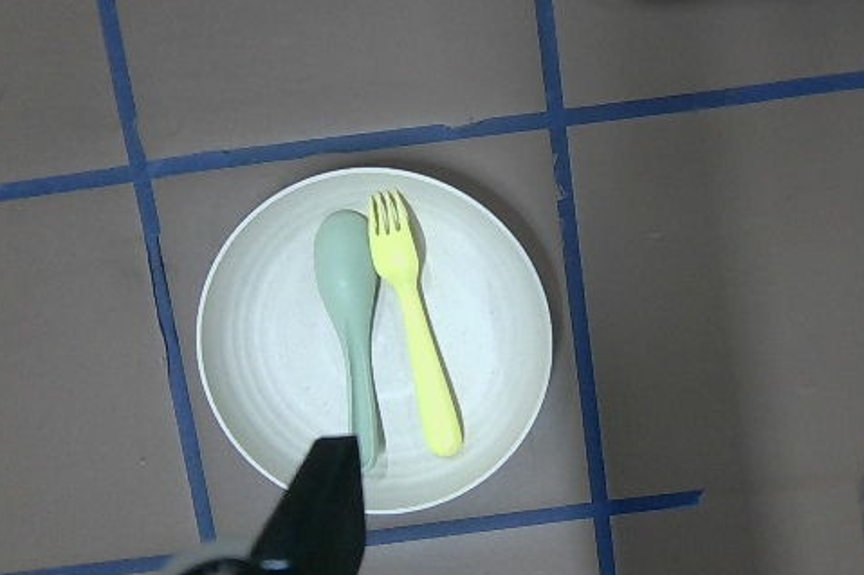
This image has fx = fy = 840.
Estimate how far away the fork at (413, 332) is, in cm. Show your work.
True span ≈ 15.4 cm
Edges: (380, 194), (443, 455)
Apparent span = √((443 − 380)² + (455 − 194)²) = 268 px
Distance = focal length × true span ÷ apparent span = 840 × 15.4 ÷ 268 = 48.3 cm
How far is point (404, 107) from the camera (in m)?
0.47
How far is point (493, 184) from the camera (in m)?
0.48
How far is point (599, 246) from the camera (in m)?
0.49
